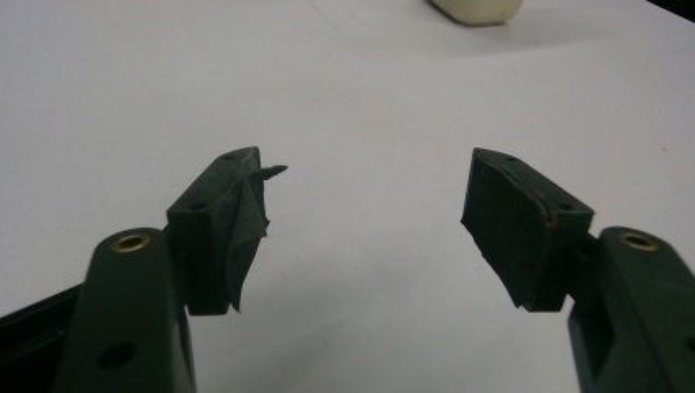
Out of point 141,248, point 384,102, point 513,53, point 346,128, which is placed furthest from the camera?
point 513,53

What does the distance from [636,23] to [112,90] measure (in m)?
0.578

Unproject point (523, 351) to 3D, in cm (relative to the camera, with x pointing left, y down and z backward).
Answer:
(-7.0, 6.1, -14.0)

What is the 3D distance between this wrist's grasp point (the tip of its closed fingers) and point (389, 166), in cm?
9.2

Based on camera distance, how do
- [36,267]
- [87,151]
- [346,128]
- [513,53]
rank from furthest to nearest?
1. [513,53]
2. [346,128]
3. [87,151]
4. [36,267]

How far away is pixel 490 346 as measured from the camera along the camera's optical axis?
13.9 centimetres

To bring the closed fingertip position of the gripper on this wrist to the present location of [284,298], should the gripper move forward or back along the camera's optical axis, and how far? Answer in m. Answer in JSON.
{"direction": "forward", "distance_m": 0.030}

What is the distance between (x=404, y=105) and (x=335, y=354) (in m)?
0.168

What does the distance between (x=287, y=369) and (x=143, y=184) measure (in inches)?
4.17

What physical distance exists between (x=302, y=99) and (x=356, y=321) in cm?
14.5

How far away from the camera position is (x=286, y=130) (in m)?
0.203

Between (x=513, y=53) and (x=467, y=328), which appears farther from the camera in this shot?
(x=513, y=53)

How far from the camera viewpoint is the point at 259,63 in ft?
0.800

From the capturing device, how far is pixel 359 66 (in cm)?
26.4

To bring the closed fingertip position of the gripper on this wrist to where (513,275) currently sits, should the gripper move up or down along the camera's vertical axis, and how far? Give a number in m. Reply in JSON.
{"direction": "down", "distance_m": 0.024}

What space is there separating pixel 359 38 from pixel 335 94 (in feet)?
0.290

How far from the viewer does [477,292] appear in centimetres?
15.4

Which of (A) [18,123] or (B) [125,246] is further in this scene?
(A) [18,123]

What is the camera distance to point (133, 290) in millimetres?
61

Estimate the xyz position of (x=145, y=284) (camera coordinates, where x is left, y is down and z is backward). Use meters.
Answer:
(0.036, 0.015, -0.062)

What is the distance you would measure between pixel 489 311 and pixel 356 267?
0.059 metres

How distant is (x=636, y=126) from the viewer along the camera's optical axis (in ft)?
0.896

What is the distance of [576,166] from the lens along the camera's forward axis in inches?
8.91

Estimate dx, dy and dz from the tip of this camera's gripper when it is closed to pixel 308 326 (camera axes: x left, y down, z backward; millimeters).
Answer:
(19, 53, -25)

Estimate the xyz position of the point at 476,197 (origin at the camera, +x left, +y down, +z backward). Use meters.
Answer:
(-0.038, 0.000, -0.104)

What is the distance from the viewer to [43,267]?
13.0 centimetres

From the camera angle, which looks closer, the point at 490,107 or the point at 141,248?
the point at 141,248
